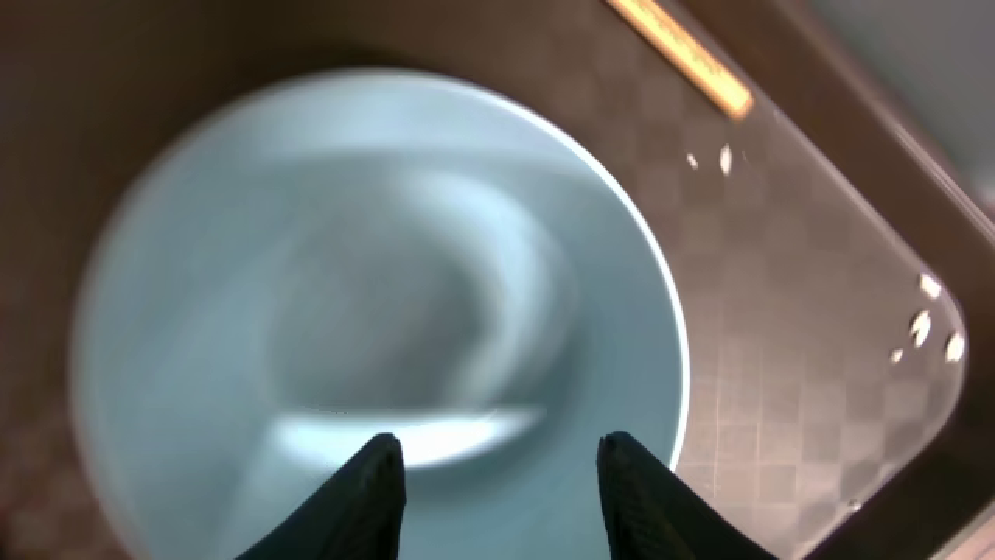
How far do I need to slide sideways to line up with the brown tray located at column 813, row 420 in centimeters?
right: 9.3 cm
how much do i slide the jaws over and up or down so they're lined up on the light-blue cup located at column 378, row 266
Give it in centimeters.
left: 3.3 cm / up: 1.4 cm
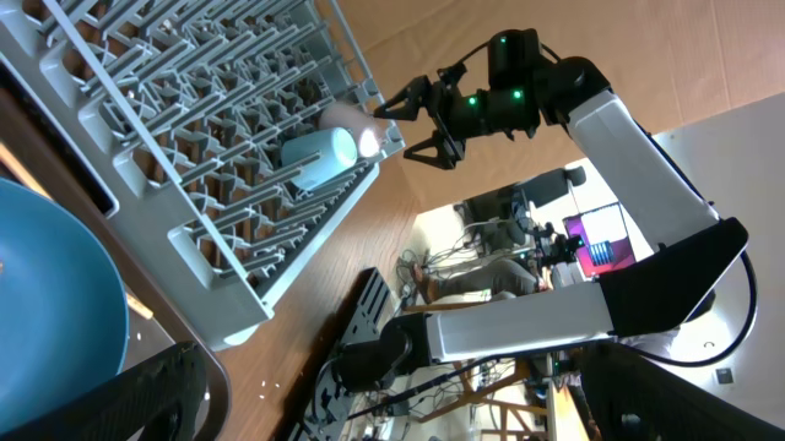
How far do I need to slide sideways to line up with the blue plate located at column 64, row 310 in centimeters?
left: 24.3 cm
